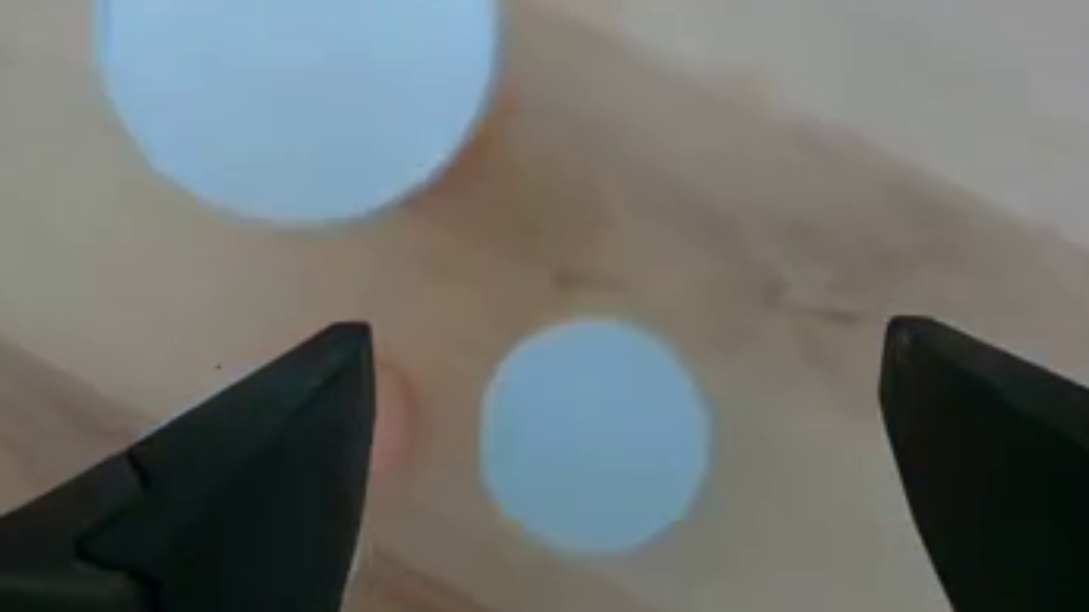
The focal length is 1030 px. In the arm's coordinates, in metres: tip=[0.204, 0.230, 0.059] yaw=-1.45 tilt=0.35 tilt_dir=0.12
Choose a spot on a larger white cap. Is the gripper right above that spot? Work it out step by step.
Larger white cap: at (291, 23)
Spot straight below the gripper: (622, 356)
Gap right in the image ≈ -0.037 m
Gap up in the image ≈ 0.038 m
Image right, in the arm's axes = (cos(yaw), sin(yaw)) = (cos(-1.45), sin(-1.45)) = (0.121, -0.993)
Image up, in the arm's axes = (-sin(yaw), cos(yaw)) = (0.993, 0.121)
Move = gap right × image right + gap up × image up = -0.037 × (0.121, -0.993) + 0.038 × (0.993, 0.121) = (0.033, 0.041) m
New position = tip + move = (0.204, 0.230) + (0.033, 0.041) = (0.237, 0.271) m
Distance to move = √(0.033² + 0.041²) = 0.053 m
Lined up (within 0.02 m)? 0.053 ≥ 0.02, so no
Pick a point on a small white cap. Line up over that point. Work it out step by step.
Small white cap: at (591, 436)
Spot straight below the gripper: (622, 356)
Gap right in the image ≈ -0.004 m
Gap up in the image ≈ -0.009 m
Image right, in the arm's axes = (cos(yaw), sin(yaw)) = (cos(-1.45), sin(-1.45)) = (0.121, -0.993)
Image up, in the arm's axes = (-sin(yaw), cos(yaw)) = (0.993, 0.121)
Move = gap right × image right + gap up × image up = -0.004 × (0.121, -0.993) + (-0.009) × (0.993, 0.121) = (-0.009, 0.003) m
New position = tip + move = (0.204, 0.230) + (-0.009, 0.003) = (0.195, 0.233) m
Distance to move = √((-0.009)² + 0.003²) = 0.009 m
Lined up before moving (within 0.02 m)? 0.009 < 0.02, so yes
